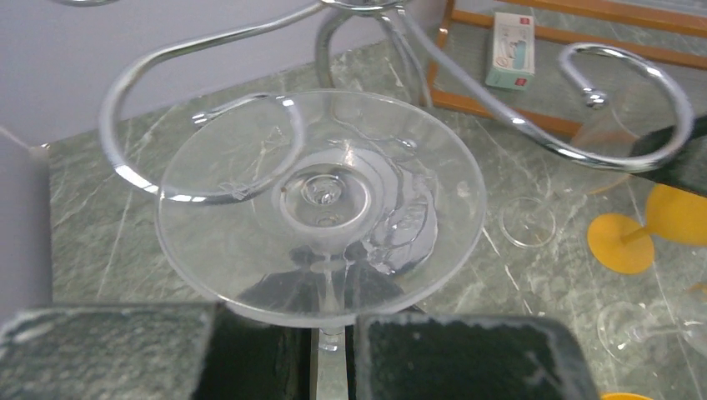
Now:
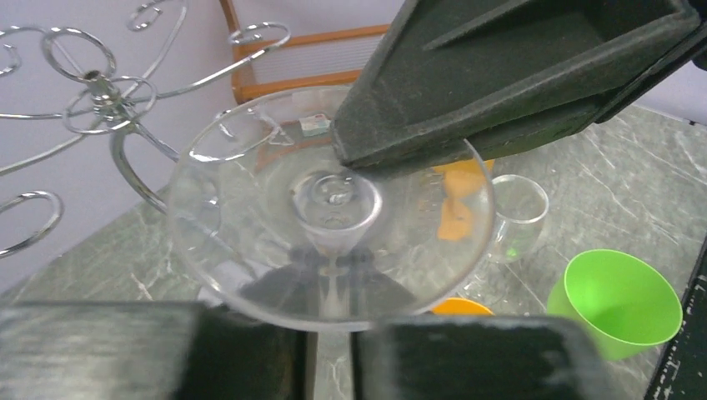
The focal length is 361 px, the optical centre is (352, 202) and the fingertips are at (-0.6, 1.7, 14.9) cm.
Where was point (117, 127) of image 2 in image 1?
[360, 8]
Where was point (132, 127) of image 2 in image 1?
[376, 13]
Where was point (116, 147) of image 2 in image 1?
[331, 24]
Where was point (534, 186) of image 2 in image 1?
out of view
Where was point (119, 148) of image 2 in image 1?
[334, 26]
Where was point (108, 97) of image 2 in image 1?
out of view
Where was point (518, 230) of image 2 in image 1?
out of view
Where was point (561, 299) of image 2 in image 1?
out of view
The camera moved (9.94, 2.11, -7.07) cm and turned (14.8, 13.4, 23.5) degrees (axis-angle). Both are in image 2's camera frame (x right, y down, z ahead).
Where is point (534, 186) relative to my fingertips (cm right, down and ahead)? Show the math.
Same point in image 1: out of view, so can't triangulate
Estimated depth: about 34.5 cm
Right of the camera: about 17.6 cm
Down from the camera: about -1.5 cm
From the fingertips = (right, down, depth) - fingertips = (17.6, -1.5, 34.5) - (-0.6, 1.7, 14.9) = (18.2, -3.2, 19.6) cm
If I closed now, would that point be between the fingertips? no
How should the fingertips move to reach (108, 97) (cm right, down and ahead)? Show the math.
Same point in image 1: out of view, so can't triangulate
Estimated depth: about 22.0 cm
Right of the camera: about -15.1 cm
Down from the camera: about -6.5 cm
From the fingertips = (right, down, depth) - fingertips = (-15.1, -6.5, 22.0) - (-0.6, 1.7, 14.9) = (-14.5, -8.2, 7.1) cm
If I closed now, would that point be between the fingertips? no
